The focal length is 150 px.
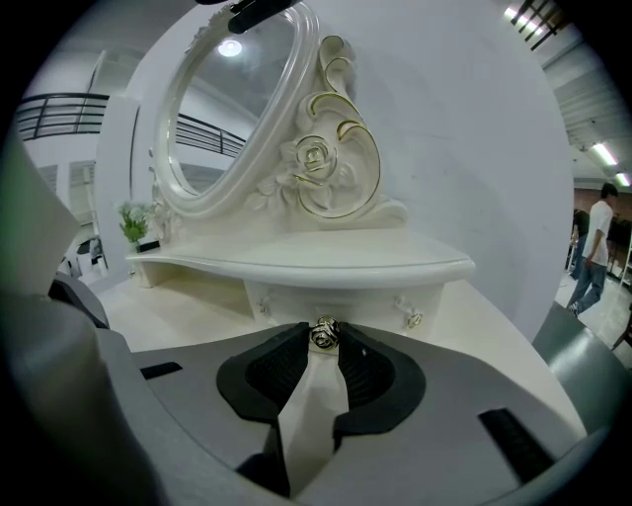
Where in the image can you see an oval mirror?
(228, 110)

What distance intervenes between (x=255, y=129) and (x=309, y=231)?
0.175 metres

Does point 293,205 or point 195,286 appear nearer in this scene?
point 293,205

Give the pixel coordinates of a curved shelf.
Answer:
[326, 266]

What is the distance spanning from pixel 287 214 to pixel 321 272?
5.98 inches

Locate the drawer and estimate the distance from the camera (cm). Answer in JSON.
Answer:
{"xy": [341, 299], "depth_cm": 10.8}

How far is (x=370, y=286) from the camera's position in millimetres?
72

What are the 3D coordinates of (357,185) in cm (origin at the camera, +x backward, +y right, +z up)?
(-17.3, 4.5, 8.2)

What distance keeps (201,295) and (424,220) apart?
1.287 feet

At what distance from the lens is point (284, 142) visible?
18.3 cm

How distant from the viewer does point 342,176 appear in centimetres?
17.3

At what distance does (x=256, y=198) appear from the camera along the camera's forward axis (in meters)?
0.221

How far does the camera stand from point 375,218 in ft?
0.590

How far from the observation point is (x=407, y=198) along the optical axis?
0.625 ft

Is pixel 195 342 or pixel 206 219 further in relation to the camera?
pixel 206 219

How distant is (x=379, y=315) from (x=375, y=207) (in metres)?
0.127

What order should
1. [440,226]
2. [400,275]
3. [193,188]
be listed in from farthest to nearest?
1. [193,188]
2. [440,226]
3. [400,275]

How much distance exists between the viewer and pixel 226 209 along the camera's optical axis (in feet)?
0.771

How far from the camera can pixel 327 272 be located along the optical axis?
8.8 centimetres

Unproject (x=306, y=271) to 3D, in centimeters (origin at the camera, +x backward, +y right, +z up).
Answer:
(-8.7, -0.9, -1.2)

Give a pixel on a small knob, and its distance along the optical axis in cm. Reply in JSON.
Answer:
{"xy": [325, 337], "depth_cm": 10.1}
